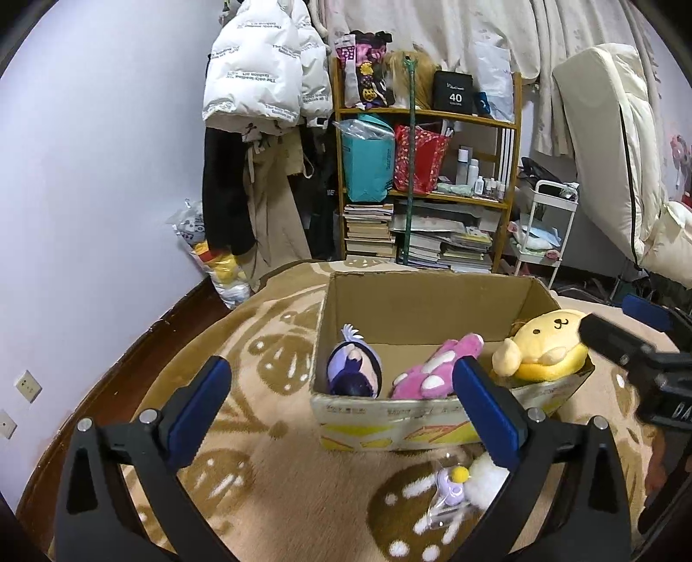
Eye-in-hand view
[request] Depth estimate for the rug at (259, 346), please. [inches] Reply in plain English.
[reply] In this image, the depth of the rug at (259, 346) is roughly 14.2 in.
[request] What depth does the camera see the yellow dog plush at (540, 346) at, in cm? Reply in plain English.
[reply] In this image, the depth of the yellow dog plush at (540, 346) is roughly 15.4 cm.
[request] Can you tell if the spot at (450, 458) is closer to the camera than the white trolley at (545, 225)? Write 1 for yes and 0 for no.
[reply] 1
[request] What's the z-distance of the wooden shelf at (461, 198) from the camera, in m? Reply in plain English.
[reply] In camera coordinates, the wooden shelf at (461, 198) has a depth of 0.912 m.
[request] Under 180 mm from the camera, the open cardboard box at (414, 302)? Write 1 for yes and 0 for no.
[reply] 0
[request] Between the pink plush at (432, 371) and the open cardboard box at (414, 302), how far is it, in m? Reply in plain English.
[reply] The Euclidean distance from the open cardboard box at (414, 302) to the pink plush at (432, 371) measures 0.083 m.
